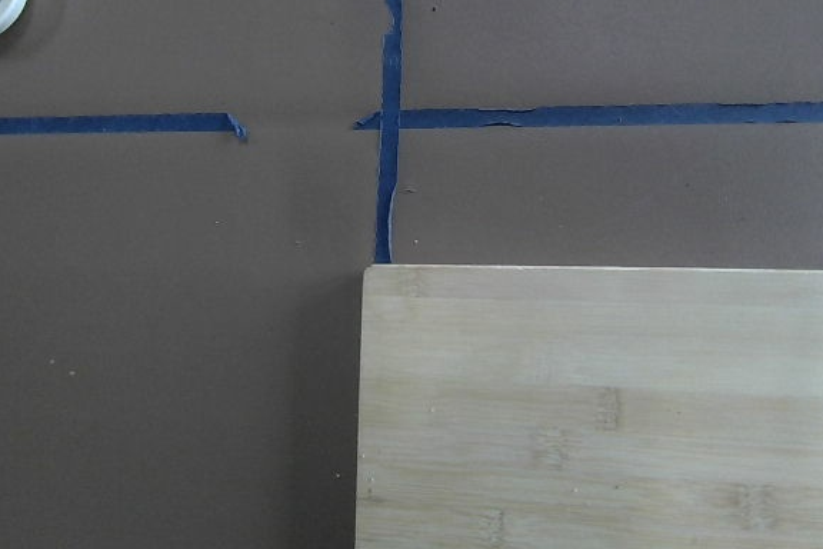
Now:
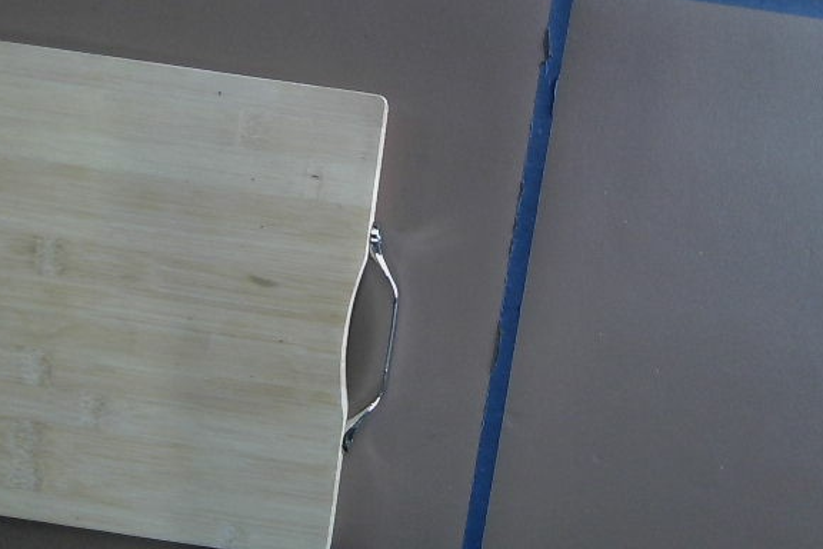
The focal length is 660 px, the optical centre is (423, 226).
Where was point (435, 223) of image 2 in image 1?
out of view
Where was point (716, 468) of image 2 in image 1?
out of view
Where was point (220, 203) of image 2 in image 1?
out of view
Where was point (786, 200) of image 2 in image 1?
out of view
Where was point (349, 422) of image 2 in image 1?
out of view
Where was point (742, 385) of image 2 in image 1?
out of view
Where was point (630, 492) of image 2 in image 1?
out of view
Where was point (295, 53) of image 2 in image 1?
out of view
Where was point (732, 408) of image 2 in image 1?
out of view
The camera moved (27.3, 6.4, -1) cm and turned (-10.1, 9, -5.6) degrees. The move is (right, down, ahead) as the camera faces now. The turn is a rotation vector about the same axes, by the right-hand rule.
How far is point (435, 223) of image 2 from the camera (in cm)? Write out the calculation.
Match in image 1: out of view, so can't triangulate
Estimated depth ≈ 34.2 cm
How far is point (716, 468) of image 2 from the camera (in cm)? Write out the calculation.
Match in image 1: out of view, so can't triangulate
Estimated depth ≈ 34.9 cm
